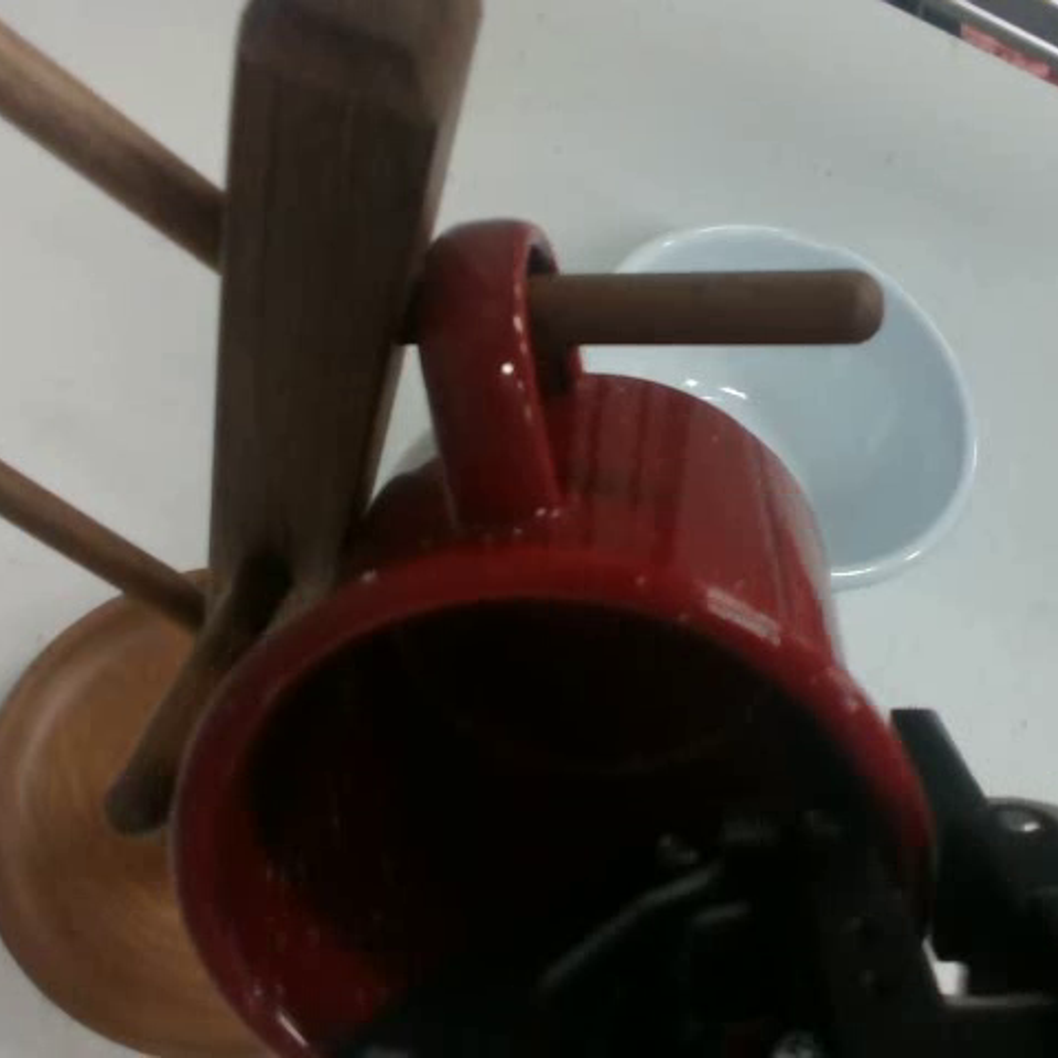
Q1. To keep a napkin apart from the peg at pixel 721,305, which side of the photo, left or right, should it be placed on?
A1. left

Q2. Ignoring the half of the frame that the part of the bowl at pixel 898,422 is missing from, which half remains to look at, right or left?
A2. right

